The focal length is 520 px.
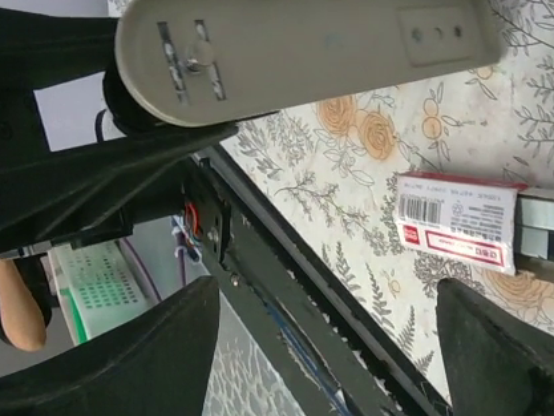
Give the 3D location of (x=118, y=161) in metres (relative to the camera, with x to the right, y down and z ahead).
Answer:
(-0.046, -0.014, 0.159)

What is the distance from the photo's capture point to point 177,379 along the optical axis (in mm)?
109

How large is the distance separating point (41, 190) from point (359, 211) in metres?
0.207

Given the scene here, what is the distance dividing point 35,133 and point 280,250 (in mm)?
258

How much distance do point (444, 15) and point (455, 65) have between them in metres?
0.018

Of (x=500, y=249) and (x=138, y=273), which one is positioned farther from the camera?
(x=138, y=273)

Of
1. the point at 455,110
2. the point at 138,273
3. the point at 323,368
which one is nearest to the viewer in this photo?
the point at 455,110

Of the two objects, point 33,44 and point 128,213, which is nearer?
point 33,44

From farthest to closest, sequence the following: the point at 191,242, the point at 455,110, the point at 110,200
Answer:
the point at 191,242 → the point at 455,110 → the point at 110,200

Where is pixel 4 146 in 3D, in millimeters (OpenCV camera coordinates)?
(-93, -21, 189)

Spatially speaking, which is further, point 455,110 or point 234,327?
point 234,327

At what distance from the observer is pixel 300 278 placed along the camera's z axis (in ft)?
1.354

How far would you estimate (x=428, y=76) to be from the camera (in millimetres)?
179

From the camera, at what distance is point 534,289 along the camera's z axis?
0.221 metres

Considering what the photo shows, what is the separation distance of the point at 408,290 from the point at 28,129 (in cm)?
20.8

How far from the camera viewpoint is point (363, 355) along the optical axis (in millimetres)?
359

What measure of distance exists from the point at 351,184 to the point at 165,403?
0.777 ft

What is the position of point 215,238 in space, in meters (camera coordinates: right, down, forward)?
(-0.058, 0.030, 0.515)

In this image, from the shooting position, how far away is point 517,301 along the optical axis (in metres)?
0.231

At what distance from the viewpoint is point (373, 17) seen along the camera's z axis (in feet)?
0.546

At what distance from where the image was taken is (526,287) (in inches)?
8.84

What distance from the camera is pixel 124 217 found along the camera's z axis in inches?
20.29

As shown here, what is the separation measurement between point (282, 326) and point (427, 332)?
181 millimetres
